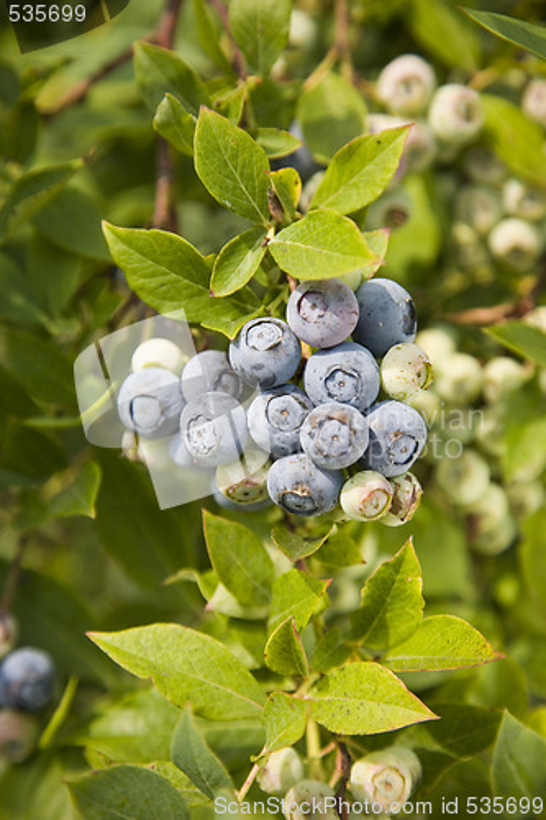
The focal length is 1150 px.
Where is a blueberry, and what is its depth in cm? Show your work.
Location: (394, 438)
Opposite edges: (386, 476), (400, 402)
Size in pixels = sqrt((400 - 386)^2 + (476 - 402)^2) = 75 px
Physical size ≈ 1.4 cm
Depth = focal length * physical size / size in pixels = 1150 * 1.4 / 75 = 21.5 cm
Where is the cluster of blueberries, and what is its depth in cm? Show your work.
Location: (289, 415)
Opposite edges: (118, 412), (427, 386)
Size in pixels = sqrt((427 - 118)^2 + (412 - 386)^2) = 310 px
Physical size ≈ 5.8 cm
Depth = focal length * physical size / size in pixels = 1150 * 5.8 / 310 = 21.5 cm
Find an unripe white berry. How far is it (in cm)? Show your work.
Location: (386, 776)
Opposite edges: (351, 791), (418, 763)
Size in pixels = sqrt((418 - 351)^2 + (791 - 763)^2) = 73 px
Physical size ≈ 1.5 cm
Depth = focal length * physical size / size in pixels = 1150 * 1.5 / 73 = 23.6 cm
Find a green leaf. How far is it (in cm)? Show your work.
Location: (187, 669)
Opposite edges: (89, 633), (263, 704)
Size in pixels = sqrt((263 - 89)^2 + (704 - 633)^2) = 188 px
Physical size ≈ 3.8 cm
Depth = focal length * physical size / size in pixels = 1150 * 3.8 / 188 = 23.2 cm
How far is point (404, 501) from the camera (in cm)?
21.6
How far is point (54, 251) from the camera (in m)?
0.297
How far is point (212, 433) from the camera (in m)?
0.218
